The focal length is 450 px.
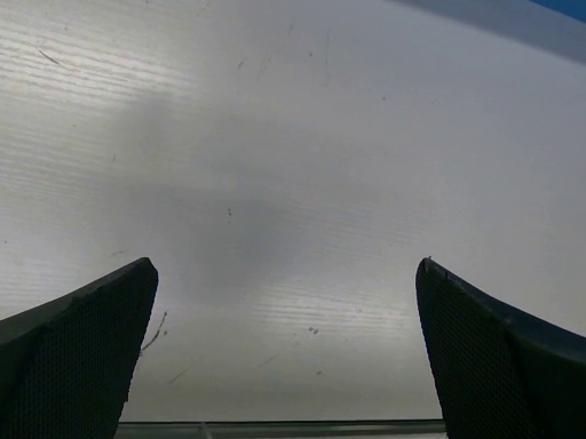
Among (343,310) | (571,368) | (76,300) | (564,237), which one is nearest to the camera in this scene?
(571,368)

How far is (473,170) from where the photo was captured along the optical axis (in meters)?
0.376

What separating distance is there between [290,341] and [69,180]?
0.655 feet

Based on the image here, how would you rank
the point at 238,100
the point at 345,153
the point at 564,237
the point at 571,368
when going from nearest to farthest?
the point at 571,368 < the point at 238,100 < the point at 345,153 < the point at 564,237

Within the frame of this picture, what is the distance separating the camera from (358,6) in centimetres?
31.4

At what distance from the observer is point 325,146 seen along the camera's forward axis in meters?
0.331

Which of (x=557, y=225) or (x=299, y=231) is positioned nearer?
(x=299, y=231)

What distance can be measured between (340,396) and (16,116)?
32.0 cm

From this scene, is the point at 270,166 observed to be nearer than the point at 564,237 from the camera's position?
Yes

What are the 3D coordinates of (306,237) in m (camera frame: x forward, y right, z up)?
(0.343, 0.010, -0.013)

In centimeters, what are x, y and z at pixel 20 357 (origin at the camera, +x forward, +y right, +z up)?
(7.8, -4.7, -2.4)

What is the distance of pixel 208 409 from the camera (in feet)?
1.155

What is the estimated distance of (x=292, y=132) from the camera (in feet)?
1.052

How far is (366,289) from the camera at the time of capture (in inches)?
14.57

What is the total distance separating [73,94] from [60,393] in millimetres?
231

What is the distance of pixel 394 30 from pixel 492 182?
157 millimetres

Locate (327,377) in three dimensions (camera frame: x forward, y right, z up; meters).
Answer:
(0.379, 0.029, -0.133)

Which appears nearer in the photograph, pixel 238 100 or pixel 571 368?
pixel 571 368

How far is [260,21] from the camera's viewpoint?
11.68 inches

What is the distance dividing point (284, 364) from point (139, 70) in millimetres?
243

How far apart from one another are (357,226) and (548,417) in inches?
11.33

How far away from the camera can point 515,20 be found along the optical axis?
13.98 inches

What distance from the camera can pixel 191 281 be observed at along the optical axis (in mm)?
323
